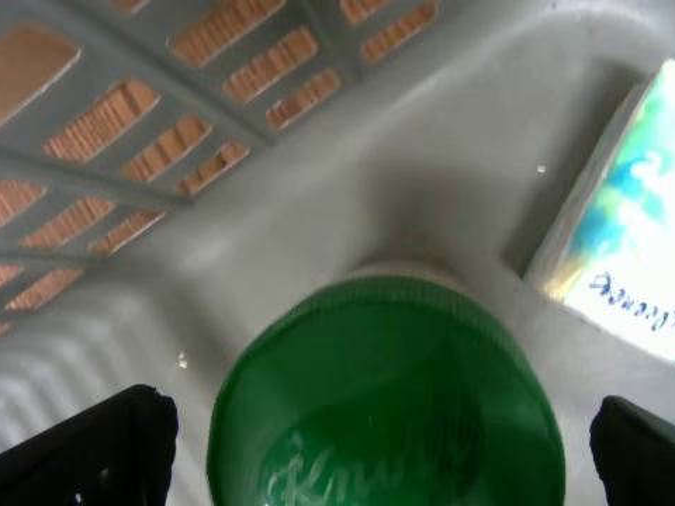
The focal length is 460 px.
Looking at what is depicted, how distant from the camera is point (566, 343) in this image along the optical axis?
0.155 meters

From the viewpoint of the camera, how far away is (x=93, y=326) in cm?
18.6

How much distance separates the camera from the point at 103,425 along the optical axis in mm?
81

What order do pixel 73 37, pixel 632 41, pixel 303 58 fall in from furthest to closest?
pixel 632 41 > pixel 303 58 > pixel 73 37

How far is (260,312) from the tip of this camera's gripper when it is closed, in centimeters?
9.0

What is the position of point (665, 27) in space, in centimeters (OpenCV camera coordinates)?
(10.6, -7.3, 13.7)

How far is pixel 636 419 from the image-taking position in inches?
3.03

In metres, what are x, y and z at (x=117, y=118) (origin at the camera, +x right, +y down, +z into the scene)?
(-0.048, -0.029, 0.104)

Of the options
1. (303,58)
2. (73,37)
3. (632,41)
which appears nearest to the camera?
(73,37)

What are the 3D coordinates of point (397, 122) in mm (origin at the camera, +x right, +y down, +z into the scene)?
(21, -45, 158)

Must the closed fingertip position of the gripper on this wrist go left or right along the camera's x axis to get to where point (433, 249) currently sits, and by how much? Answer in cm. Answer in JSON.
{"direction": "right", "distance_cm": 2.6}

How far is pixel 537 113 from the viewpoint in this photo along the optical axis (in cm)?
14.9

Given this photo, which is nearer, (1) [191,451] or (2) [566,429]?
(2) [566,429]

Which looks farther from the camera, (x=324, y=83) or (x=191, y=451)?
(x=191, y=451)

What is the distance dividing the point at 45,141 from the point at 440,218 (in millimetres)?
114

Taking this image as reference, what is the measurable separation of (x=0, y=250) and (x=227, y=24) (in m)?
0.085

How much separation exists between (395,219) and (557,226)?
0.054 meters

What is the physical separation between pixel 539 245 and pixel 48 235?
15.0cm

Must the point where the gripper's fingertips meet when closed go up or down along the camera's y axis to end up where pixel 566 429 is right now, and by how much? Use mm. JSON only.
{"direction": "down", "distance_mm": 30}

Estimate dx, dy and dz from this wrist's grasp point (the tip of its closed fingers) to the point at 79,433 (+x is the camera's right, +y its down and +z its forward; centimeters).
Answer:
(-4.9, -0.5, -1.9)

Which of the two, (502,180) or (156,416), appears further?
(502,180)

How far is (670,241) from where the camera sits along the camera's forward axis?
0.394 feet

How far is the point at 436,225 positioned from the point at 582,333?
6.5 cm

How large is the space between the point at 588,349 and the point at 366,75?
0.397ft

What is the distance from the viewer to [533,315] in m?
0.157

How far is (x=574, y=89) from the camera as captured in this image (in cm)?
14.6

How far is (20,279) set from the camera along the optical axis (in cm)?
14.5
